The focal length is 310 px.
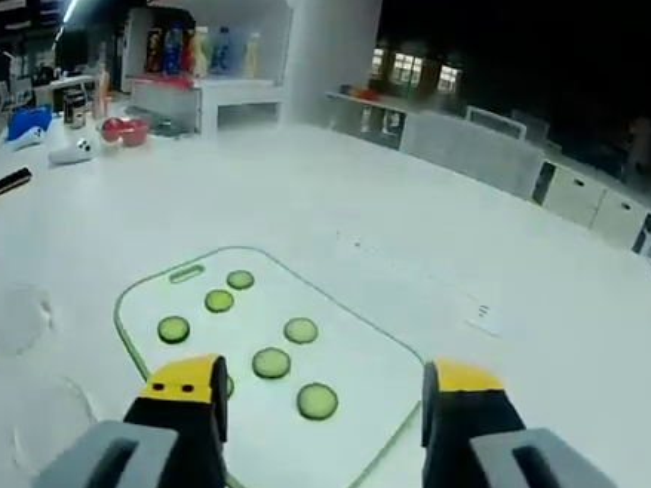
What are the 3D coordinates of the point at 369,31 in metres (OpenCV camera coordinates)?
(0.485, -2.290, 2.813)

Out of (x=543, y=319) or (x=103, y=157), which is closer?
(x=543, y=319)

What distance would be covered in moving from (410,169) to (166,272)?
0.679 meters

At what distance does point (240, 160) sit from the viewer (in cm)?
68.5

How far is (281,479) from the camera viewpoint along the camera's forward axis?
0.554ft

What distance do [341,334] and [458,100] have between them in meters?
3.865

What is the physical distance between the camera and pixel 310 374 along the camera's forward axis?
25.2 cm

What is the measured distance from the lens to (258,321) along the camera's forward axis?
296 millimetres

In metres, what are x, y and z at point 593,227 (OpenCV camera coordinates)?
(1.792, -0.052, 1.524)

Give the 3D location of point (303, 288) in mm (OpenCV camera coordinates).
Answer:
(-25, 50, 346)

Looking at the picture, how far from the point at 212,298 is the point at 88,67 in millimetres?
7275

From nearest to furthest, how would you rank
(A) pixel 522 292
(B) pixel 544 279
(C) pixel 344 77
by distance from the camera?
(A) pixel 522 292 < (B) pixel 544 279 < (C) pixel 344 77

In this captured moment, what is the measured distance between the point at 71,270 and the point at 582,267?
2.782 feet

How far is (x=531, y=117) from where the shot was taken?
2449 mm

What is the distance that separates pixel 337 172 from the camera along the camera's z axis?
0.702 m

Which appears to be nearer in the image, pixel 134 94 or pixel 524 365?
pixel 524 365

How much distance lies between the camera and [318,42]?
2.394 metres

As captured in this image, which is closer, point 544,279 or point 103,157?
point 544,279

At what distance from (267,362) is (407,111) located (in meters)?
2.338

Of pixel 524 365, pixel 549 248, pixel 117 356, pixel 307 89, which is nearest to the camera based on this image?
pixel 117 356

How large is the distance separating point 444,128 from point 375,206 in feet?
1.738

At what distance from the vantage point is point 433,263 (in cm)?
43.4

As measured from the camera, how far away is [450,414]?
7.3 centimetres
